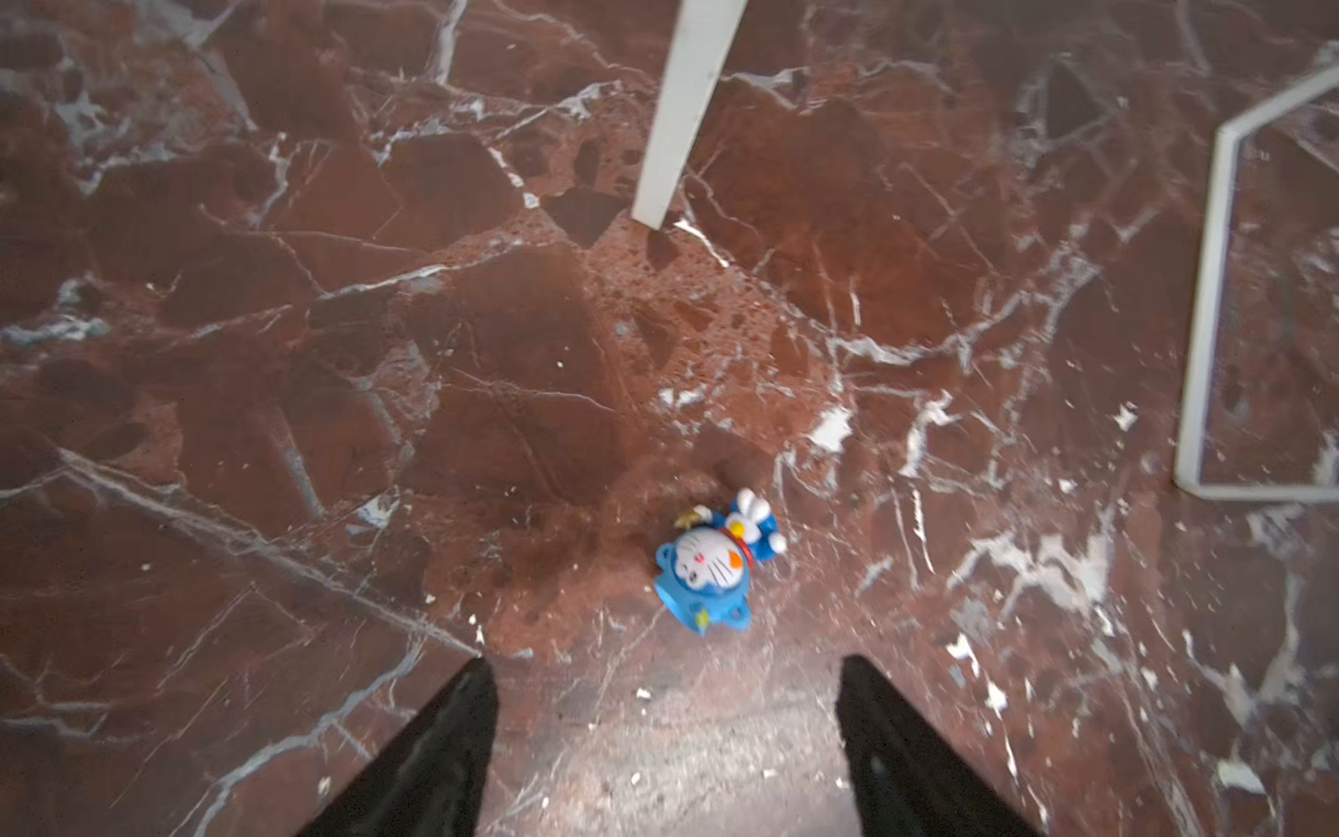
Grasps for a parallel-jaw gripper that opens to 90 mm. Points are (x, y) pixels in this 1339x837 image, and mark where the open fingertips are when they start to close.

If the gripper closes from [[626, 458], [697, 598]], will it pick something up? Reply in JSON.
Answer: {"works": false, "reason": "finger_hits_object"}

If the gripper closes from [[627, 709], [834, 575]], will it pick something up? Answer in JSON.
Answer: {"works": false, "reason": "slips"}

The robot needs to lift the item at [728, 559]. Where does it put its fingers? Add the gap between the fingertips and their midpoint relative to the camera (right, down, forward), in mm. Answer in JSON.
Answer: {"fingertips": [[676, 492], [754, 627]], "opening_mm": 54, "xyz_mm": [18, 49, 172]}

